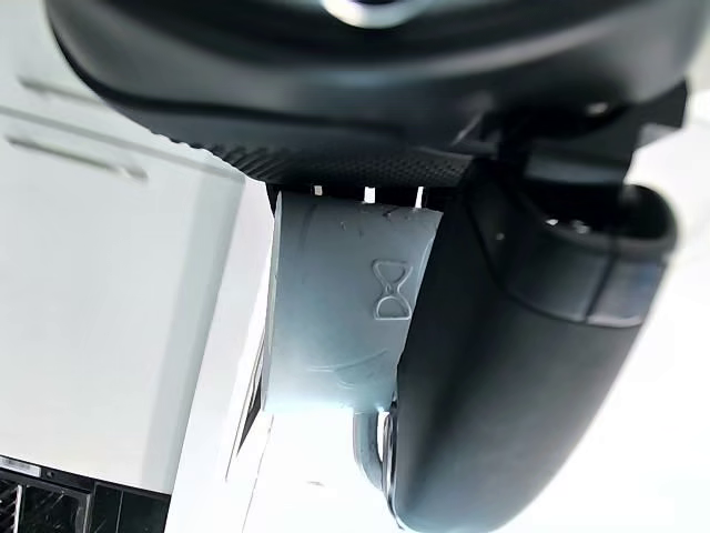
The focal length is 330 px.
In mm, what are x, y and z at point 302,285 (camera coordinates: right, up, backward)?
(-18, -1, -87)

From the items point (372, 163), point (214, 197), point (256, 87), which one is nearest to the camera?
point (256, 87)

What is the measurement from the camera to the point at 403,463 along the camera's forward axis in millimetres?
75

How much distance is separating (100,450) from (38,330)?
16.6cm

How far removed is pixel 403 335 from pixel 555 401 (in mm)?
43

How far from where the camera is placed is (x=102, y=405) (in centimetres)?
40.2

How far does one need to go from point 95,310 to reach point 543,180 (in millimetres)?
483

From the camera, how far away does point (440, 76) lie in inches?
1.57

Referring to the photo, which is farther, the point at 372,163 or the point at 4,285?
the point at 4,285

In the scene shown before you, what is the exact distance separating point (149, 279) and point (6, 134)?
0.216 metres

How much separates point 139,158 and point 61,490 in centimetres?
44.8

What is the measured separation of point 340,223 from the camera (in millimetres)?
87

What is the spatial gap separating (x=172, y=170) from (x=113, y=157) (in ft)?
0.211

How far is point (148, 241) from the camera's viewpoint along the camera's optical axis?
1.221 ft

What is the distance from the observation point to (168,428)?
1.338 ft

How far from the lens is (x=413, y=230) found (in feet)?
0.295

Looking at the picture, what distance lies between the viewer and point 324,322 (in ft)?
0.287

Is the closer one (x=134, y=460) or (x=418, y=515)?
(x=418, y=515)

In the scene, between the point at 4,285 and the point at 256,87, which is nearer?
the point at 256,87

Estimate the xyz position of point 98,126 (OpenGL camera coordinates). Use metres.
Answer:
(-0.292, 0.168, -0.352)

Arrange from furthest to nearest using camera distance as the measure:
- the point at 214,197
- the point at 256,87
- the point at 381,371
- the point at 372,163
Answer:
the point at 214,197 > the point at 381,371 > the point at 372,163 > the point at 256,87

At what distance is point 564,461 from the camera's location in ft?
0.203

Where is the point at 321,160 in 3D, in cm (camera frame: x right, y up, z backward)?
(-1.0, 2.5, -6.8)
